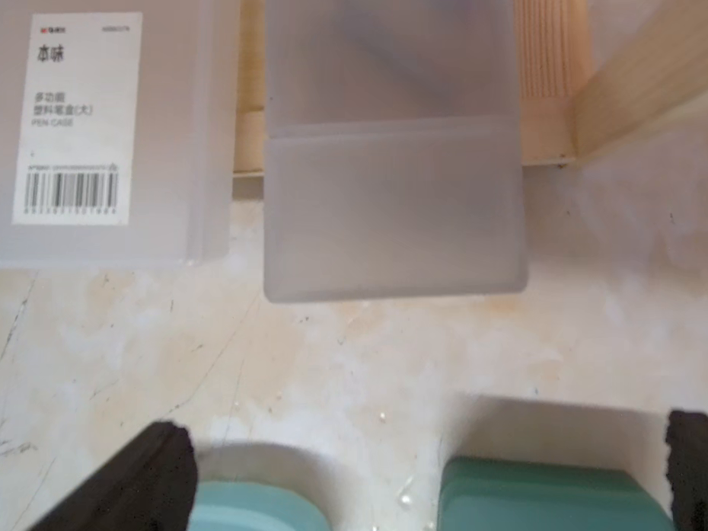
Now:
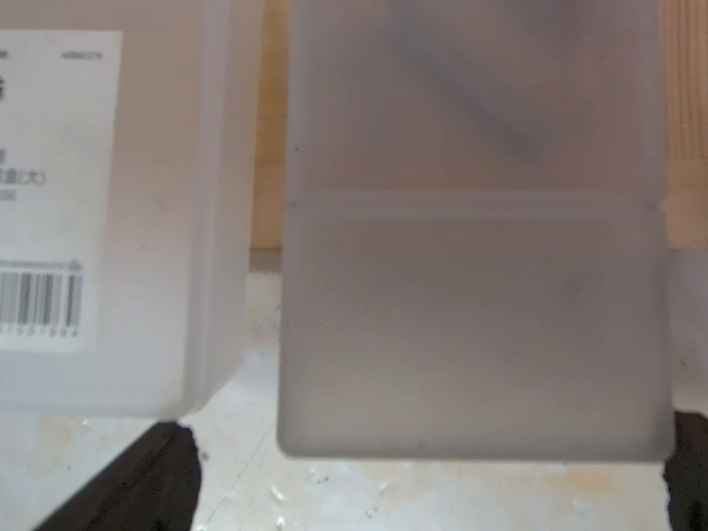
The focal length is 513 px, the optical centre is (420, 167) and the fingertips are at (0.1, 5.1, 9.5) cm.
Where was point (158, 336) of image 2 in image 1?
[170, 212]
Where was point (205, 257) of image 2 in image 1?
[200, 157]
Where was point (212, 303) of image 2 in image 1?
[206, 190]
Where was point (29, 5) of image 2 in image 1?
out of view
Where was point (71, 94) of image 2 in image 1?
[109, 54]
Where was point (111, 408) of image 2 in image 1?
[141, 264]
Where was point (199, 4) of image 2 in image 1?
out of view
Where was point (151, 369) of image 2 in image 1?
[165, 235]
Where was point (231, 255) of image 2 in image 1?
[219, 159]
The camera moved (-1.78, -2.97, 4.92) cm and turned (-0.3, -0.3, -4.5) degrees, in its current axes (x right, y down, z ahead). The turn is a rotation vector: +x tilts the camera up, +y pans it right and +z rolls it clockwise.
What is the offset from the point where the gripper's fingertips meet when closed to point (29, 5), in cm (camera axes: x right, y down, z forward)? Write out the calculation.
In image 1: out of view, so can't triangulate
Estimated depth: about 10.6 cm
Right of the camera: about -8.1 cm
Down from the camera: about -3.1 cm
Offset = (right, down, depth) - fingertips = (-8.1, -3.1, 10.6) - (0.1, 5.1, 9.5) = (-8.2, -8.2, 1.1) cm
Between the fingers? no
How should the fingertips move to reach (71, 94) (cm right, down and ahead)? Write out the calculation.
In image 1: (109, 54)
Lens distortion: small, but non-square pixels can throw off triangulation
Estimated depth: about 10.3 cm
Right of the camera = (x - centre x) * depth / focal length = (71 - 420) * 10.3 / 513 = -7.0 cm
Down from the camera = (y - centre y) * depth / focal length = (94 - 167) * 10.3 / 513 = -1.5 cm
Offset = (right, down, depth) - fingertips = (-7.0, -1.5, 10.3) - (0.1, 5.1, 9.5) = (-7.1, -6.6, 0.8) cm
Between the fingers? no
